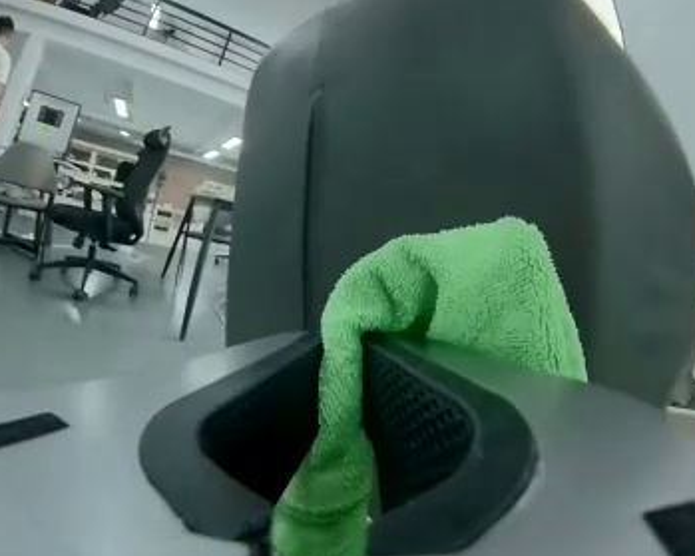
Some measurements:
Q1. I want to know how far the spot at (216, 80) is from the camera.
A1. About 3.60 meters.

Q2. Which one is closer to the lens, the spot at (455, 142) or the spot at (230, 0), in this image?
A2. The spot at (455, 142).

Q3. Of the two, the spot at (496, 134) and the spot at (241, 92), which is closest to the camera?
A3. The spot at (496, 134).

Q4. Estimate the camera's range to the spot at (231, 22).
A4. About 3.80 meters.

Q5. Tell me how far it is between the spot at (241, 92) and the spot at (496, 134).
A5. About 5.00 meters.

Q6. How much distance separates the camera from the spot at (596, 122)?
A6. About 0.09 meters.

